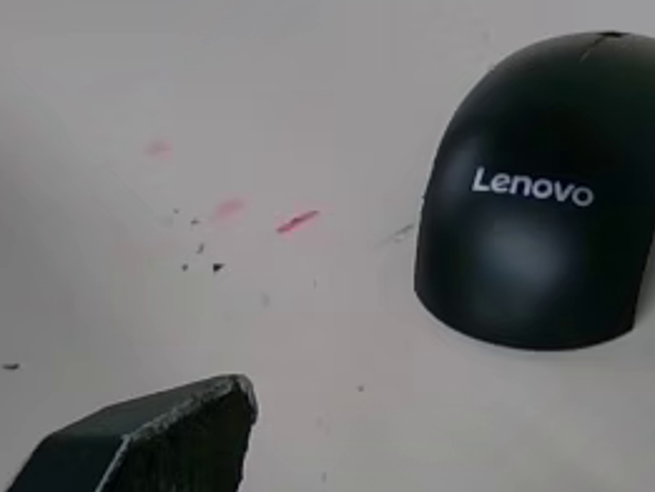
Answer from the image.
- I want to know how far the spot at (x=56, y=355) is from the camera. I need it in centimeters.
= 22.4
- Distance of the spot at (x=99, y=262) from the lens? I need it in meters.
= 0.246
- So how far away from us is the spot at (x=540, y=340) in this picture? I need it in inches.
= 7.7
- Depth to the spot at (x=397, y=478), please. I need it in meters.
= 0.180
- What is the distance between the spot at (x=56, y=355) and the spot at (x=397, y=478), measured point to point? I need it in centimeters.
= 8.6
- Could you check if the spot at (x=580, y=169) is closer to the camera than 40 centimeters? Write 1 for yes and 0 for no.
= 1
